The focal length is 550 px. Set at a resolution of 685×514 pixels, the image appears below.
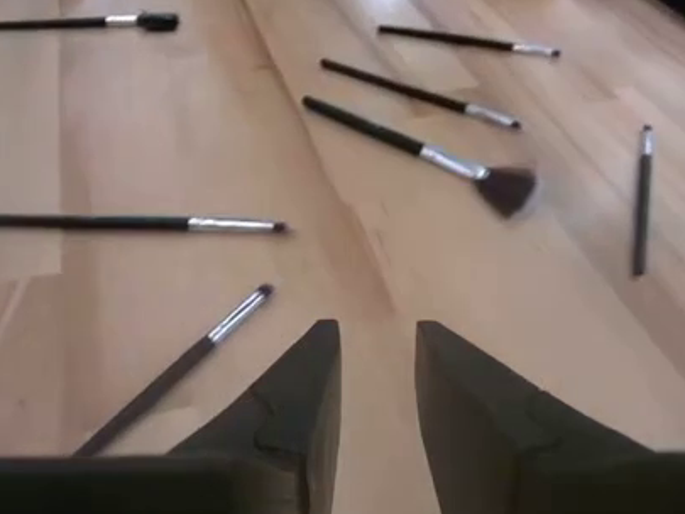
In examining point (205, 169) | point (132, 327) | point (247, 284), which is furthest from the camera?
point (205, 169)

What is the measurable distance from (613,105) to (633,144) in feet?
0.146

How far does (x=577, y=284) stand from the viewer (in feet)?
0.897

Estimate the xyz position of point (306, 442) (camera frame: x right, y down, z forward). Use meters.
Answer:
(-0.004, 0.020, 0.060)

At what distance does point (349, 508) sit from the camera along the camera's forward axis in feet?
0.632

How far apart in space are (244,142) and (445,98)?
138 millimetres

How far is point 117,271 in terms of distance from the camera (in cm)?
24.8

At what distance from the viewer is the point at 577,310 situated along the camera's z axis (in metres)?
0.263

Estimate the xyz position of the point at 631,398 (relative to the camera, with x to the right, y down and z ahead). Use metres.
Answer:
(0.122, 0.060, 0.234)

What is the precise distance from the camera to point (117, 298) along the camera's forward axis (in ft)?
0.782

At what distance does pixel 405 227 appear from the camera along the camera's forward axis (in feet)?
0.938

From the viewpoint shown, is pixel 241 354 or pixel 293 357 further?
pixel 241 354

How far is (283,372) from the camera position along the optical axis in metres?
0.079

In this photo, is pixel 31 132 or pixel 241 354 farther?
pixel 31 132

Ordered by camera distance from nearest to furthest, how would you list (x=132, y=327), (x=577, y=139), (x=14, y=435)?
(x=14, y=435) → (x=132, y=327) → (x=577, y=139)

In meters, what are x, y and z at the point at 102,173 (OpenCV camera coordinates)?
(-0.128, -0.045, 0.288)

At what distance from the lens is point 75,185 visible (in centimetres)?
28.0

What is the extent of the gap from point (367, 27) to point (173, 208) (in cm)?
23.9

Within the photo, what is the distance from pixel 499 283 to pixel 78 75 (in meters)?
0.288

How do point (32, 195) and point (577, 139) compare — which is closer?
point (32, 195)

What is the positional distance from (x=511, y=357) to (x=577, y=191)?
0.131 m

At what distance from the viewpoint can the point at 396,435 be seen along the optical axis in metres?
0.212

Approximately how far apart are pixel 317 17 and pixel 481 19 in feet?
0.459
